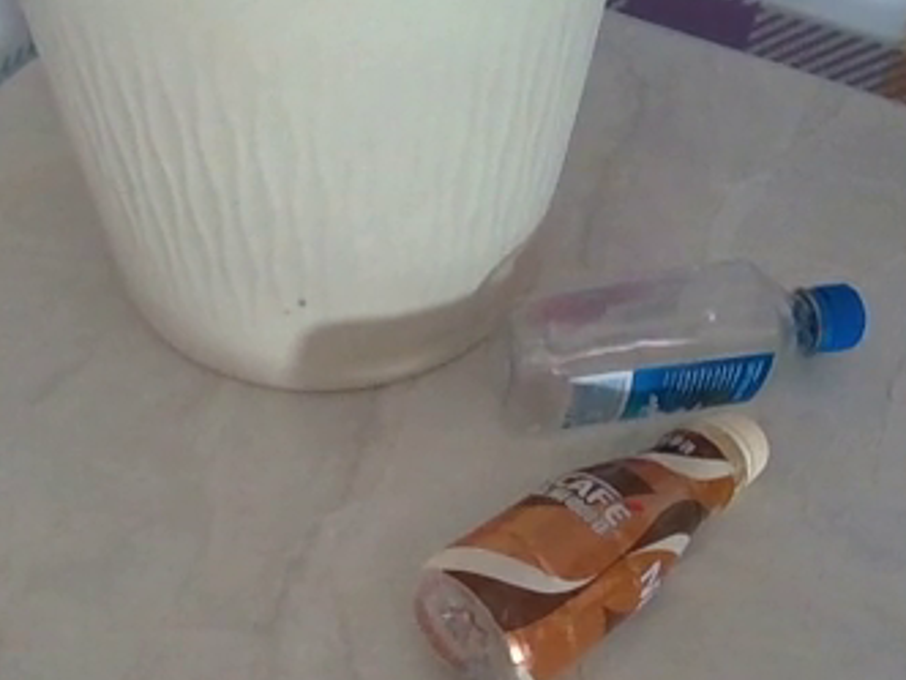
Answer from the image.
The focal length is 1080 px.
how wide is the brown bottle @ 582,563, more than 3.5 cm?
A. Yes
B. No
A
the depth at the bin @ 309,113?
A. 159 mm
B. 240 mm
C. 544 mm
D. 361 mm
D
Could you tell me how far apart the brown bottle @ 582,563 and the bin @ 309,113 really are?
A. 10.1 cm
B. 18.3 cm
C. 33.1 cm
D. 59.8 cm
B
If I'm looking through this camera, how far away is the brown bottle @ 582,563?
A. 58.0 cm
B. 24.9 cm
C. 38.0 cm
C
